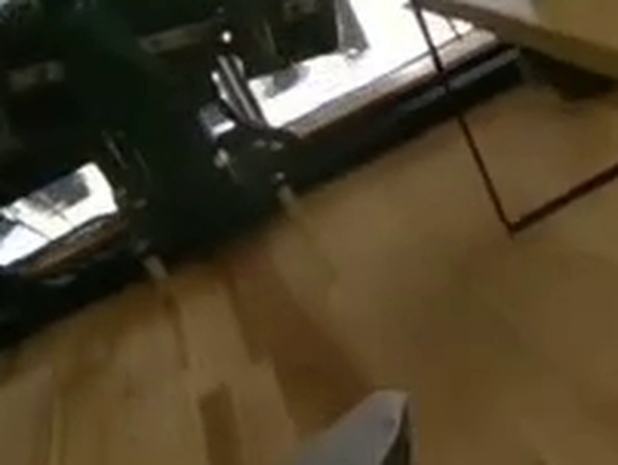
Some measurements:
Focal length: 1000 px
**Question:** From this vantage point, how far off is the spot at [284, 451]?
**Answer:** 472 millimetres

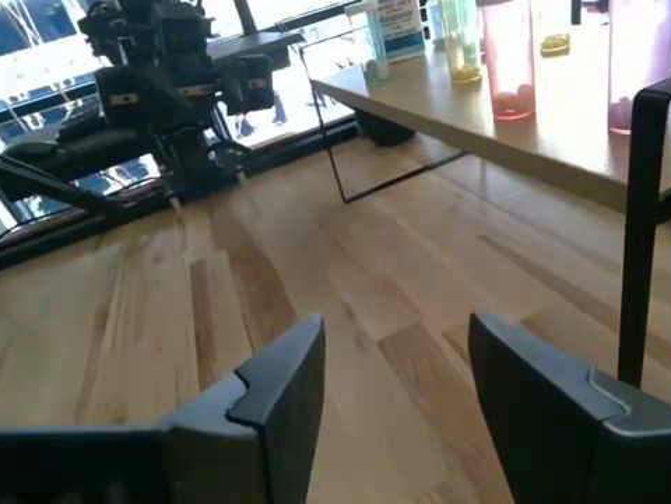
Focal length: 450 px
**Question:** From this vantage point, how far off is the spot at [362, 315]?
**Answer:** 367 millimetres

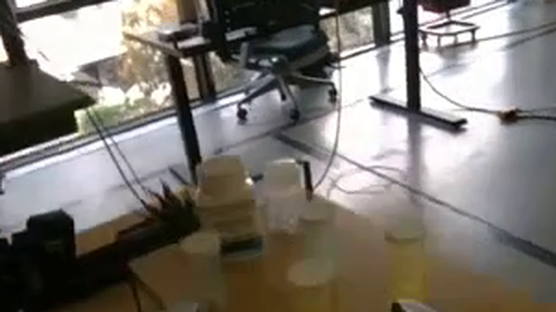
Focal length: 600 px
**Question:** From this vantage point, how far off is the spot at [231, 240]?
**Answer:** 485 millimetres

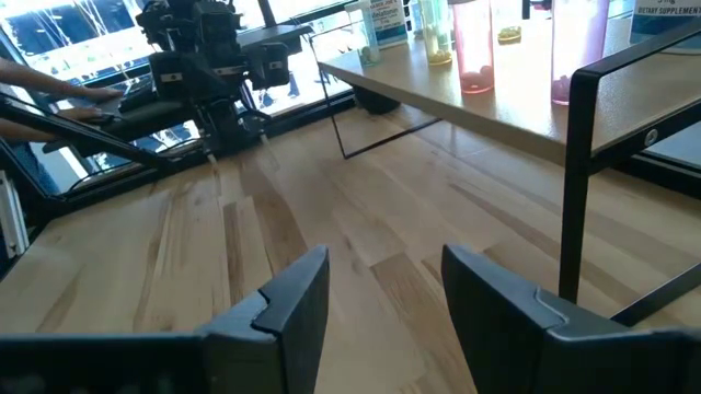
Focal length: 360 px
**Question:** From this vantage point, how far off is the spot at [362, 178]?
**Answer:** 484 millimetres

